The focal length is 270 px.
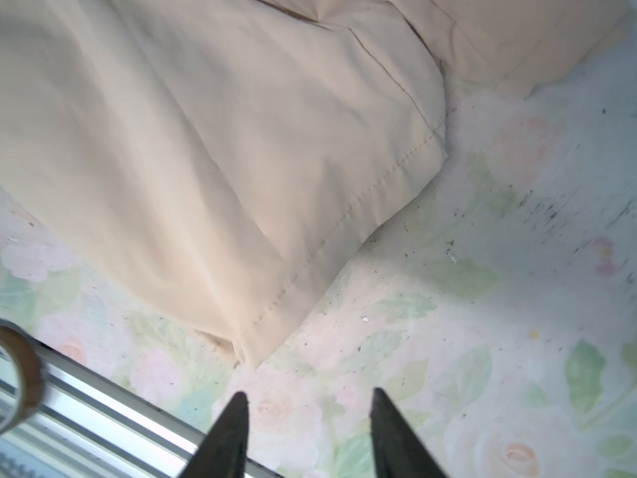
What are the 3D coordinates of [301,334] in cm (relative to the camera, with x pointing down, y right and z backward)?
(7.3, -1.5, -21.8)

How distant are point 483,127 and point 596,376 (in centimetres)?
19.3

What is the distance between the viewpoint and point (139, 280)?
20.3 centimetres

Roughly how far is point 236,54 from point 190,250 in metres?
0.13

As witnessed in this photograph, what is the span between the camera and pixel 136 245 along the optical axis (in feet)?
0.67

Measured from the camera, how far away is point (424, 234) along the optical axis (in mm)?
210

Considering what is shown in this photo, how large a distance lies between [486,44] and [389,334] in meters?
0.21

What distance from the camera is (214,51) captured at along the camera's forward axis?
18.4 cm

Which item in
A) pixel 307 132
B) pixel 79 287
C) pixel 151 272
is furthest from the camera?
pixel 79 287

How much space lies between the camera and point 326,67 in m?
0.18

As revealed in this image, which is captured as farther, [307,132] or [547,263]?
[547,263]

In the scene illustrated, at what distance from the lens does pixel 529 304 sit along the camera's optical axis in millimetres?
209

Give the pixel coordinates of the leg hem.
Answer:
[330,256]

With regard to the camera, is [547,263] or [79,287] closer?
[547,263]

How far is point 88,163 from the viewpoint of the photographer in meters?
0.20

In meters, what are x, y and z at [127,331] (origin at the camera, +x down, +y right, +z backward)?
(0.077, -0.169, -0.227)

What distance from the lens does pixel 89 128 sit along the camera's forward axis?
0.20m

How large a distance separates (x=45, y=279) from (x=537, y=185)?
410 millimetres
